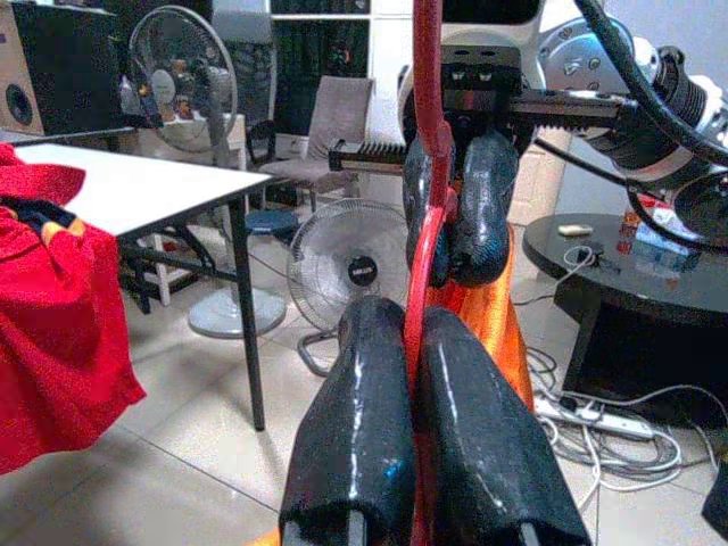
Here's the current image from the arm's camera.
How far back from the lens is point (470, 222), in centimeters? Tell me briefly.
Seen from the camera, point (470, 222) lies at a depth of 13 cm.
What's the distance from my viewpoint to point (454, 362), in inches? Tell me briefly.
The distance between the lens and point (454, 362) is 3 in.
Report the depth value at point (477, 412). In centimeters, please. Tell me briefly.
The camera sees point (477, 412) at a depth of 6 cm.
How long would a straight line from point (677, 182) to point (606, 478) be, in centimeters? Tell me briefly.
As the crow flies, point (677, 182) to point (606, 478) is 113 cm.
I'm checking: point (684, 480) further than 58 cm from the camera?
yes
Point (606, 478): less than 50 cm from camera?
no
